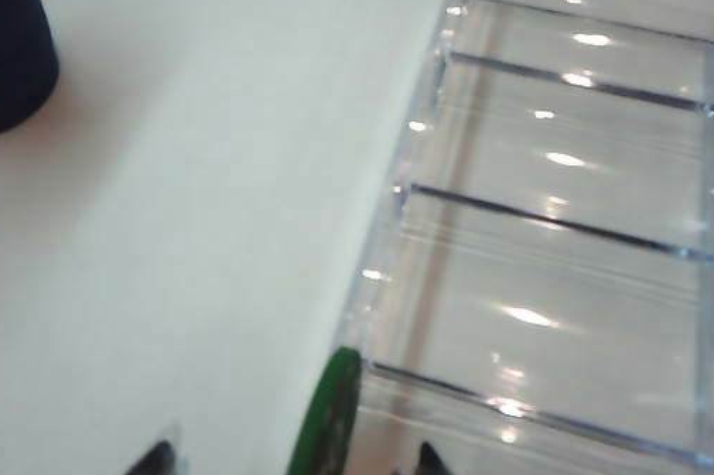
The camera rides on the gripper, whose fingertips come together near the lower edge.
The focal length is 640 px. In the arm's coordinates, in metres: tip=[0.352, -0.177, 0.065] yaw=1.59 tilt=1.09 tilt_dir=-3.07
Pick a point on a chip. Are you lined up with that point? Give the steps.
Chip: pixel (320, 441)
Where the gripper would land if it went straight down: (292, 468)
Offset right in the image ≈ 0.005 m
Offset up in the image ≈ 0.002 m
Image right, in the arm's axes = (cos(yaw), sin(yaw)) = (cos(1.59), sin(1.59)) = (-0.019, 1.000)
Image up, in the arm's axes = (-sin(yaw), cos(yaw)) = (-1.000, -0.019)
Move = offset right × image right + offset up × image up = 0.005 × (-0.019, 1.000) + 0.002 × (-1.000, -0.019) = (-0.002, 0.005) m
Goal = tip + move = (0.352, -0.177) + (-0.002, 0.005) = (0.350, -0.172) m
Length of the move = √((-0.002)² + 0.005²) = 0.005 m
Lined up (within 0.02 m)? 0.005 < 0.02, so yes
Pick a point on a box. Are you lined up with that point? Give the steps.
Box: pixel (570, 266)
Where the gripper would land if it went straight down: (292, 468)
Offset right in the image ≈ 0.054 m
Offset up in the image ≈ 0.049 m
Image right, in the arm's axes = (cos(yaw), sin(yaw)) = (cos(1.59), sin(1.59)) = (-0.019, 1.000)
Image up, in the arm's axes = (-sin(yaw), cos(yaw)) = (-1.000, -0.019)
Move = offset right × image right + offset up × image up = 0.054 × (-0.019, 1.000) + 0.049 × (-1.000, -0.019) = (-0.050, 0.053) m
Goal = tip + move = (0.352, -0.177) + (-0.050, 0.053) = (0.302, -0.124) m
Length of the move = √((-0.050)² + 0.053²) = 0.073 m
Lined up (within 0.02 m)? 0.073 ≥ 0.02, so no
